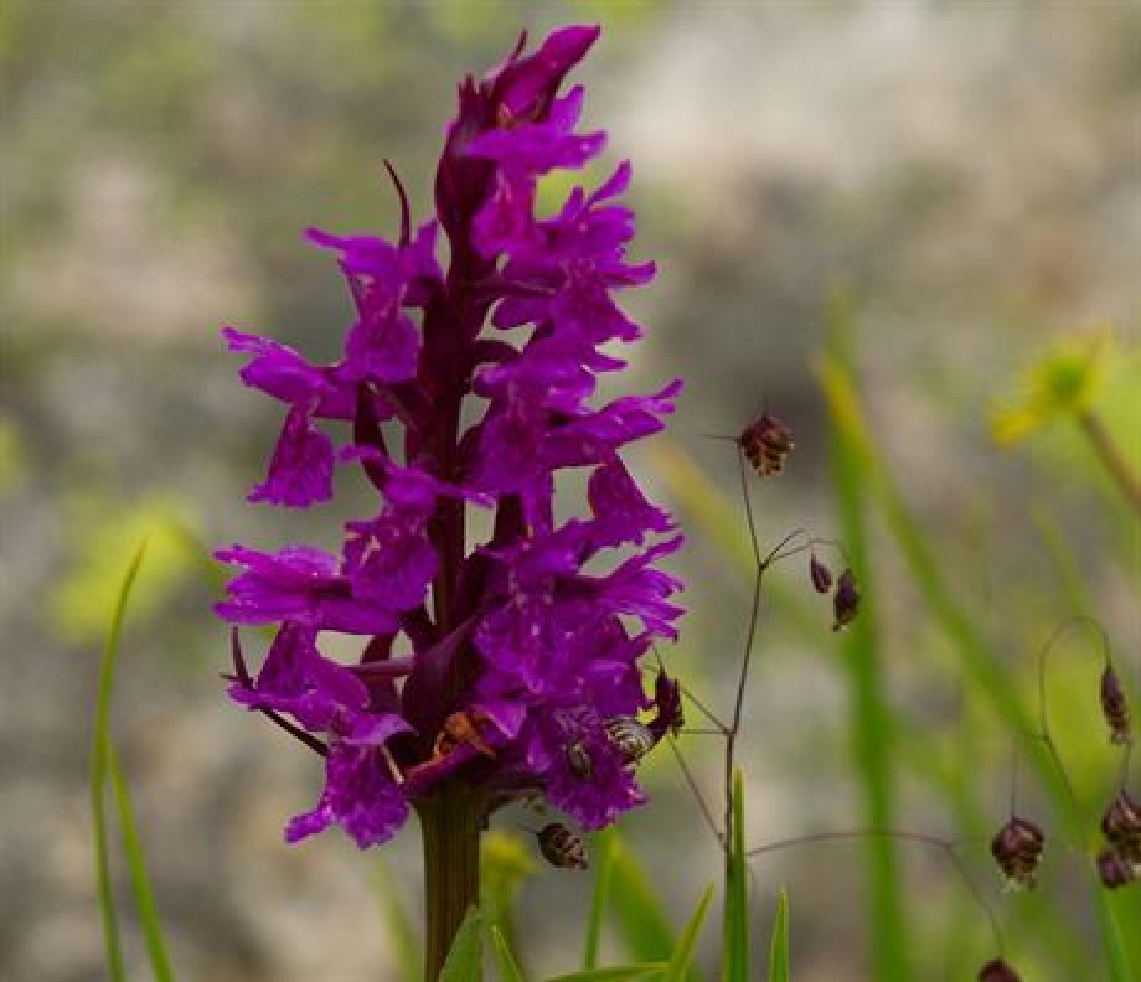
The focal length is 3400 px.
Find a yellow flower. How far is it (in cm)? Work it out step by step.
Pixel: (1055, 385)
Endpoints: (995, 440), (1112, 336)
Size in the image = √((1112 − 995)² + (440 − 336)²) = 157 px
Real size ≈ 1.9 cm
Depth = focal length × real size / size in the image = 3400 × 1.9 / 157 = 41.1 cm
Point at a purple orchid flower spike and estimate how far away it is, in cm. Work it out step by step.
Pixel: (470, 445)
Endpoints: (432, 943), (514, 50)
Size in the image = √((514 − 432)² + (943 − 50)²) = 897 px
Real size ≈ 6.9 cm
Depth = focal length × real size / size in the image = 3400 × 6.9 / 897 = 26.2 cm
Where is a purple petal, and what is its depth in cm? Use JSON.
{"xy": [355, 799], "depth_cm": 26.1}
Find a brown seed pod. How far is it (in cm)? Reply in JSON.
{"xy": [1114, 707], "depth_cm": 28.5}
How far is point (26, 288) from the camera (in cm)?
56.3
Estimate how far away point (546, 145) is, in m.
0.26
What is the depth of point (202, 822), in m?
0.51
